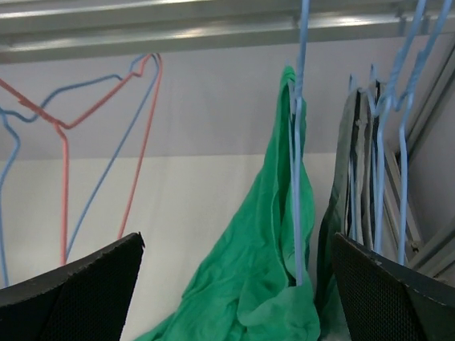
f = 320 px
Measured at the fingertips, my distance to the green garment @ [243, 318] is 0.315 metres.
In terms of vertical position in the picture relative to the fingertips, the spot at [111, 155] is further up.
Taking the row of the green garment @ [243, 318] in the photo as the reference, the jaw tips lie above it.
